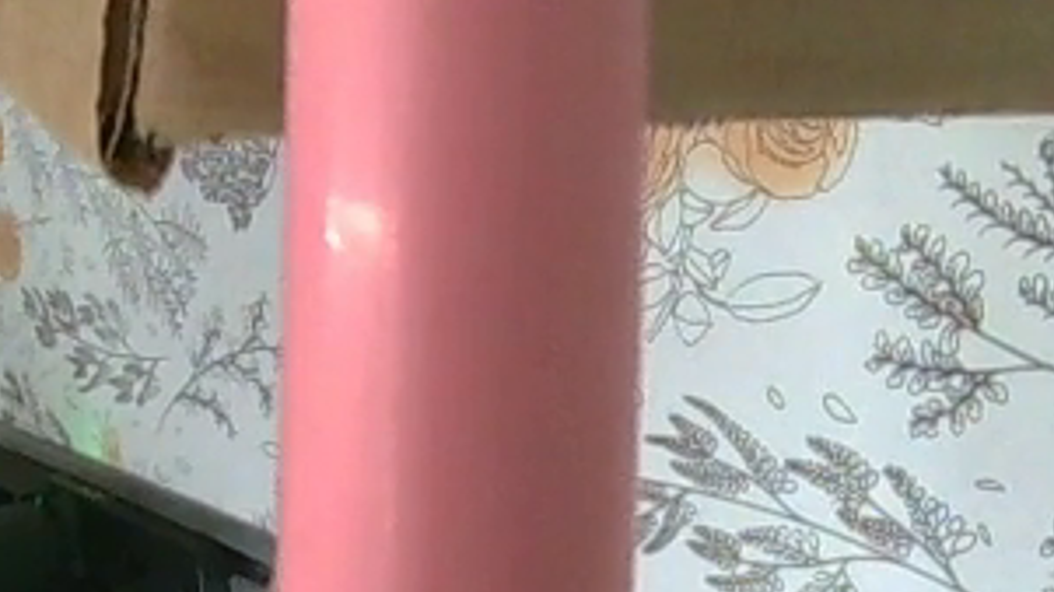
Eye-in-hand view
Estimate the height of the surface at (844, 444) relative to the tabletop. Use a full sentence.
Relative to the tabletop, the height of the surface at (844, 444) is 0 cm.
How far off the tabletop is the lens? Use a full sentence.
The camera is 20 cm above the tabletop.
